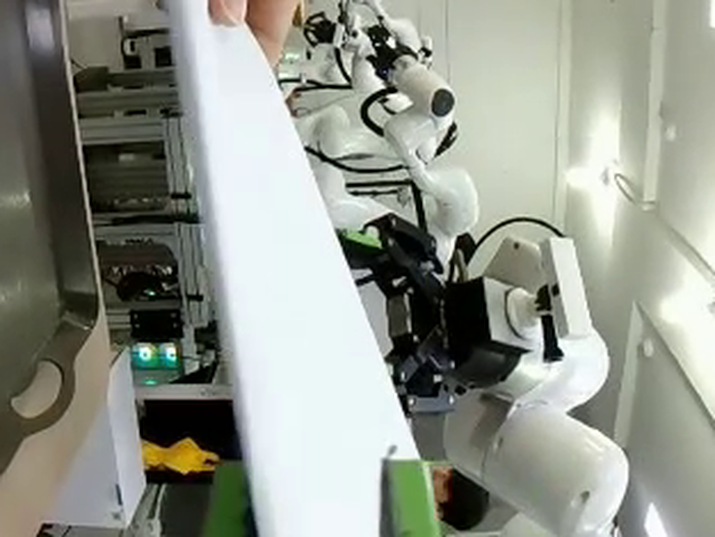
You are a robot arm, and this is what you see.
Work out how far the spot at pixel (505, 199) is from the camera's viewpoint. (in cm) About 546.3 centimetres.
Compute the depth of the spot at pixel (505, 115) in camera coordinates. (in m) About 5.257 metres.
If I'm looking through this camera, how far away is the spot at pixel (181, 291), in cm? About 233.4 centimetres.
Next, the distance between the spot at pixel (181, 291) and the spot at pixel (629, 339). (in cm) About 304.2 centimetres.
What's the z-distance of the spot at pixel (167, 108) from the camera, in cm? About 218.2 centimetres.
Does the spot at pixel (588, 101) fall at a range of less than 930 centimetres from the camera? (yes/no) Yes.
